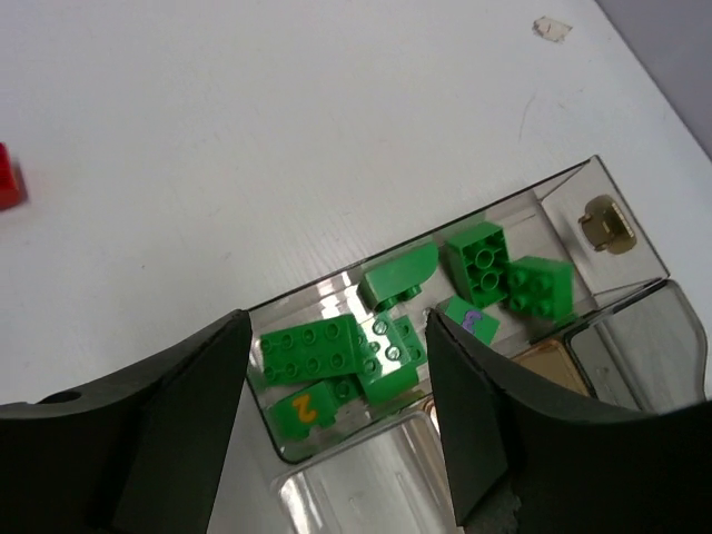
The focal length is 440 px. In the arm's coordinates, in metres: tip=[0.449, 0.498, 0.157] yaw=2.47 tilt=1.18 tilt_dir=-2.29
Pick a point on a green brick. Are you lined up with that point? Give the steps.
Green brick: at (473, 319)
Where the gripper would land, going straight down: (327, 351)
Gap right in the image ≈ 0.084 m
Gap up in the image ≈ 0.020 m
Image right, in the arm's axes = (cos(yaw), sin(yaw)) = (cos(2.47), sin(2.47)) = (-0.783, 0.622)
Image up, in the arm's axes = (-sin(yaw), cos(yaw)) = (-0.622, -0.783)
Move = gap right × image right + gap up × image up = 0.084 × (-0.783, 0.622) + 0.020 × (-0.622, -0.783) = (-0.078, 0.037) m
New position = tip + move = (0.449, 0.498) + (-0.078, 0.037) = (0.371, 0.535) m
Length of the move = √((-0.078)² + 0.037²) = 0.086 m
Lined up (within 0.02 m)? 0.086 ≥ 0.02, so no
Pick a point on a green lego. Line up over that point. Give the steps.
Green lego: at (478, 256)
Where the gripper would land, going straight down: (327, 351)
Gap right in the image ≈ 0.094 m
Gap up in the image ≈ 0.062 m
Image right, in the arm's axes = (cos(yaw), sin(yaw)) = (cos(2.47), sin(2.47)) = (-0.783, 0.622)
Image up, in the arm's axes = (-sin(yaw), cos(yaw)) = (-0.622, -0.783)
Move = gap right × image right + gap up × image up = 0.094 × (-0.783, 0.622) + 0.062 × (-0.622, -0.783) = (-0.112, 0.010) m
New position = tip + move = (0.449, 0.498) + (-0.112, 0.010) = (0.337, 0.508) m
Length of the move = √((-0.112)² + 0.010²) = 0.112 m
Already lined up (within 0.02 m)? 0.112 ≥ 0.02, so no
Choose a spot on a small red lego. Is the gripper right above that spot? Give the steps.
Small red lego: at (11, 195)
Where the gripper would land, going straight down: (327, 351)
Gap right in the image ≈ -0.194 m
Gap up in the image ≈ 0.092 m
Image right, in the arm's axes = (cos(yaw), sin(yaw)) = (cos(2.47), sin(2.47)) = (-0.783, 0.622)
Image up, in the arm's axes = (-sin(yaw), cos(yaw)) = (-0.622, -0.783)
Move = gap right × image right + gap up × image up = -0.194 × (-0.783, 0.622) + 0.092 × (-0.622, -0.783) = (0.095, -0.193) m
New position = tip + move = (0.449, 0.498) + (0.095, -0.193) = (0.544, 0.305) m
Length of the move = √(0.095² + (-0.193)²) = 0.215 m
Lined up (within 0.02 m)? 0.215 ≥ 0.02, so no
